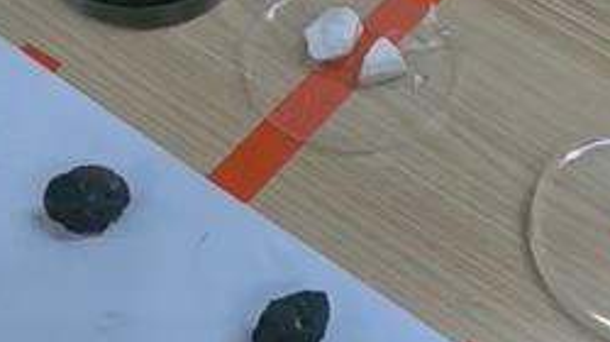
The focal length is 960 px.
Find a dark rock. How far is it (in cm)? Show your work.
Location: (294, 323)
Endpoints: (258, 323), (321, 341)
Span in the image = sqrt((321 - 258)^2 + (341 - 323)^2) = 66 px
Real span ≈ 2.2 cm
Distance = focal length * real span / span in the image = 960 * 2.2 / 66 = 32.0 cm
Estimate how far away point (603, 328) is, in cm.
34.0
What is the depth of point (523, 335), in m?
0.338
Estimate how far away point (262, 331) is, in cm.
31.7
